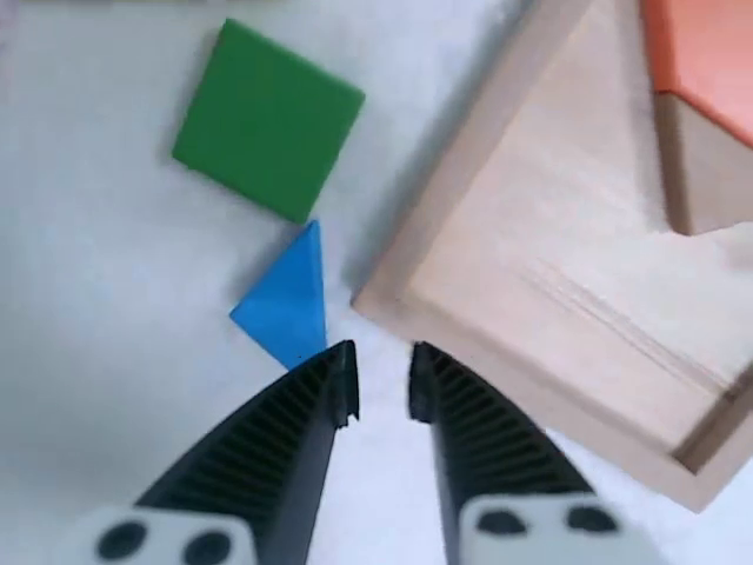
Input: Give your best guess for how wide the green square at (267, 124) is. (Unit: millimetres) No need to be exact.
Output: Width-wise, the green square at (267, 124) comes in at 36 millimeters.
